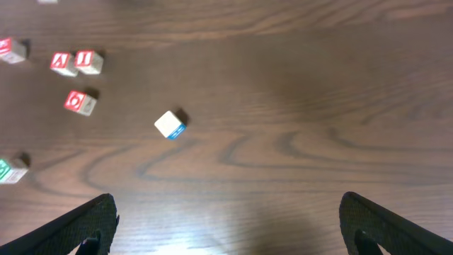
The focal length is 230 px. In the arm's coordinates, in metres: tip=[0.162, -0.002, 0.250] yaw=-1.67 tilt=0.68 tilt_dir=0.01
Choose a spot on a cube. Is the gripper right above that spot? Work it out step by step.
Cube: pixel (168, 125)
Where the gripper would land: (240, 192)
Gap right in the picture ≈ -0.108 m
Gap up in the picture ≈ 0.099 m
Picture right, in the arm's axes = (cos(yaw), sin(yaw)) = (cos(-1.67), sin(-1.67)) = (-0.099, -0.995)
Picture up, in the arm's axes = (-sin(yaw), cos(yaw)) = (0.995, -0.099)
Move = gap right * picture right + gap up * picture up = -0.108 * (-0.099, -0.995) + 0.099 * (0.995, -0.099) = (0.109, 0.098) m
Goal = tip + move = (0.162, -0.002) + (0.109, 0.098) = (0.271, 0.096) m
Length of the move = sqrt(0.109^2 + 0.098^2) = 0.147 m
Lined up (within 0.02 m)? 0.147 >= 0.02, so no
